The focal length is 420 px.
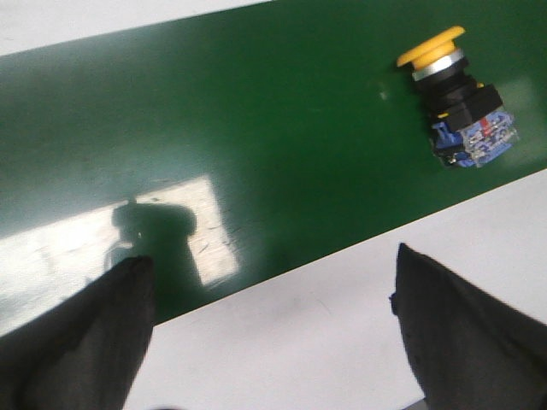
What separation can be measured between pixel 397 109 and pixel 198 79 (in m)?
0.114

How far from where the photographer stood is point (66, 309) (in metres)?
0.081

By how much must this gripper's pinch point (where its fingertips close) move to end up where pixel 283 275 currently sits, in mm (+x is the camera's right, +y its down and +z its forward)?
(6, 16, 118)

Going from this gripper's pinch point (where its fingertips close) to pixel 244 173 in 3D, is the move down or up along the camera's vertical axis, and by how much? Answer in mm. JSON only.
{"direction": "up", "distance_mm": 40}

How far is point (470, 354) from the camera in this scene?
80 mm

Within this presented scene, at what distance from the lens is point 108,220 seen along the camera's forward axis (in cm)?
20.2

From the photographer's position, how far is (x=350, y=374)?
0.831 ft

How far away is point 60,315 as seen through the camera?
3.10 inches

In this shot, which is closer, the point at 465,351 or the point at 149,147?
the point at 465,351

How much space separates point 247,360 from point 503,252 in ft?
0.591

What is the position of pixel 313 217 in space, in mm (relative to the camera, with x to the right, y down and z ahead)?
(21, 16, 228)

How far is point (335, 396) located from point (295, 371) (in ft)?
0.100

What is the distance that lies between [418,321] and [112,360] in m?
0.070

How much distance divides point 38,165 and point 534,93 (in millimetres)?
286

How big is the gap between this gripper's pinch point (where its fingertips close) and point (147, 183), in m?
0.115

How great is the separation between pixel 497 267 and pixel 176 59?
9.33 inches

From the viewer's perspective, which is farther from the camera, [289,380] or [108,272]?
[289,380]

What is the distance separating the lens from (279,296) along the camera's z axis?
239 millimetres

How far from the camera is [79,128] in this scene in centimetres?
20.1

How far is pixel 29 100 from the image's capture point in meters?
0.197

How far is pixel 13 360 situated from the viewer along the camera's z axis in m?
0.062

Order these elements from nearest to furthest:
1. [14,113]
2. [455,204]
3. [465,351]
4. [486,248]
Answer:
[465,351], [14,113], [455,204], [486,248]

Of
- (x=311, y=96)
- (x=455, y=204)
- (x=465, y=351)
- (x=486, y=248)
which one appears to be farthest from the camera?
(x=486, y=248)

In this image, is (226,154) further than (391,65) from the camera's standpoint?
No

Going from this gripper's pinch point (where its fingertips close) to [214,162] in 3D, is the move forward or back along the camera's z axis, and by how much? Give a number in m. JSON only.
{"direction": "forward", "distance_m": 0.099}

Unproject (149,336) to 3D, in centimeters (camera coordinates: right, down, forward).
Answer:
(-3.2, 3.9, 11.0)

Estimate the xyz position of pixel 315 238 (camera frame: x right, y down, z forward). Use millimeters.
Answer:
(23, 28, 229)
